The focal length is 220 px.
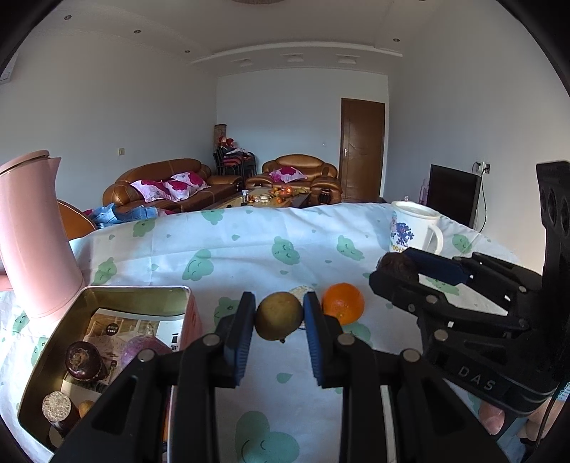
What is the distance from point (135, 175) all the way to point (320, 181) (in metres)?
2.645

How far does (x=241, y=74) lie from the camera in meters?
3.535

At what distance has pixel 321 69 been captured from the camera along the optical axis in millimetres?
3225

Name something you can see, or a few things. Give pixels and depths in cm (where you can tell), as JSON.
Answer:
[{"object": "dark purple fruit", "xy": [83, 360]}, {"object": "open gold tin", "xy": [107, 296], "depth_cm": 19.2}, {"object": "pink kettle", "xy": [34, 235]}, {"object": "orange", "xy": [343, 303], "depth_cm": 20.9}, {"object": "small yellow-green round fruit", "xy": [279, 315], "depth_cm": 10.6}]

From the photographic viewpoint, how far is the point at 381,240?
416mm

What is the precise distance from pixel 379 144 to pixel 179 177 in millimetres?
3603

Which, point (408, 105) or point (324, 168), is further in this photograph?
point (324, 168)

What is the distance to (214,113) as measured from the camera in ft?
12.683

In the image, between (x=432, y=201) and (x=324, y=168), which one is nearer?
(x=432, y=201)

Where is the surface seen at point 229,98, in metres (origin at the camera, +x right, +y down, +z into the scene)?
(-1.040, -3.089, 3.787)

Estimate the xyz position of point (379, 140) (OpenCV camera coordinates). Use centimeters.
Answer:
(194.9, -201.1, 357.7)

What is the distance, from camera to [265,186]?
10.643 ft

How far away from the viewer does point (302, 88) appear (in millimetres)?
3468

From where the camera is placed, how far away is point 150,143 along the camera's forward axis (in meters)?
2.498

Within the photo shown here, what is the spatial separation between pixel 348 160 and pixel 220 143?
2514mm

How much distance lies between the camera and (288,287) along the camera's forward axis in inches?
11.14

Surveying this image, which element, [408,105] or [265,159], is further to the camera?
[265,159]

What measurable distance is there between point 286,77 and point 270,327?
473.1 cm
